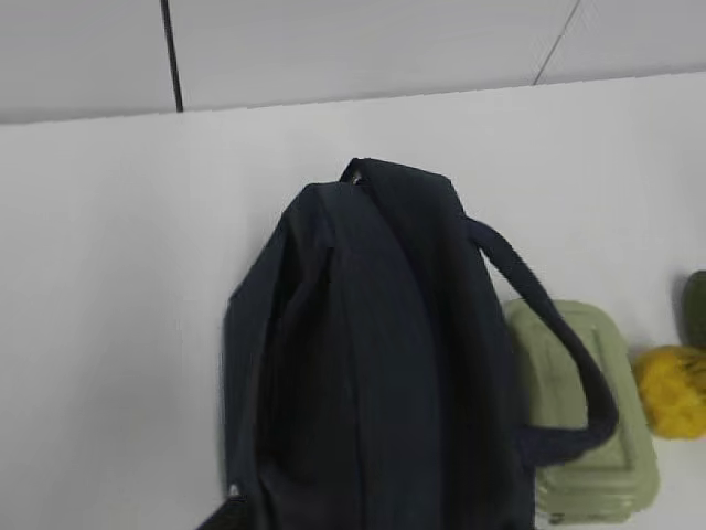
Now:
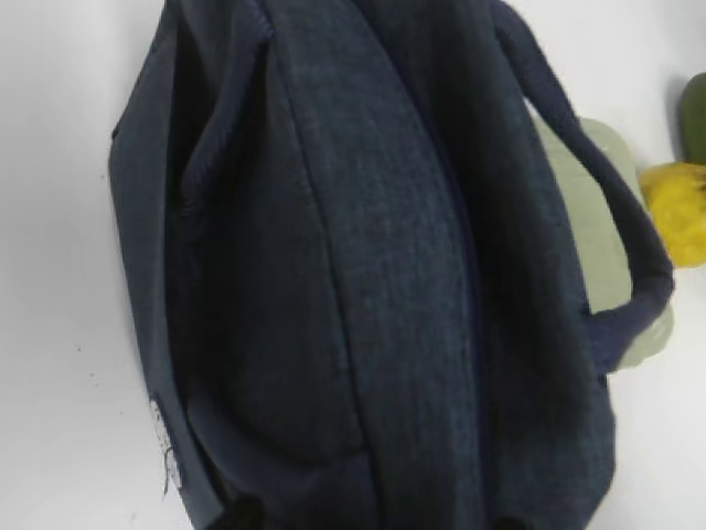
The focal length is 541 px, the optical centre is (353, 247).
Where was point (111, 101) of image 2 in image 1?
[245, 244]
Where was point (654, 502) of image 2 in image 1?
out of view
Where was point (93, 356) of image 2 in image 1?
[201, 420]
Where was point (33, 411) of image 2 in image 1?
[153, 455]
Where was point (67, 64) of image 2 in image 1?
[222, 220]
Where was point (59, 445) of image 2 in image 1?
[165, 485]
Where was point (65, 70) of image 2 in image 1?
[220, 223]
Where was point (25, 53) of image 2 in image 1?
[197, 212]
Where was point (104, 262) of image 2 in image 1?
[221, 351]
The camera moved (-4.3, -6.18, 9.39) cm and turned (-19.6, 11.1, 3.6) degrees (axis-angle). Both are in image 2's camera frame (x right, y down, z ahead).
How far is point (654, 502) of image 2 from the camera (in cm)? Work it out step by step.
In image 1: out of view, so can't triangulate
Depth by eye: about 40.5 cm
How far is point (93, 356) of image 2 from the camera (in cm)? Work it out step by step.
In image 1: (201, 420)
Lens distortion: small
Corrected for the turn = (201, 420) rotated by (19.6, -11.1, -3.6) degrees = (97, 247)
Shift in y = 247 - 356 = -109 px
Pixels from centre = 247 - 247 = 0 px
Depth = (focal length * move down - pixels from centre * move ahead) / shift = (541 * (-6.18) - 0 * 9.39) / (-109) = (-3343.38 - 0) / (-109) = -3343.38 / (-109) = 30.7 cm
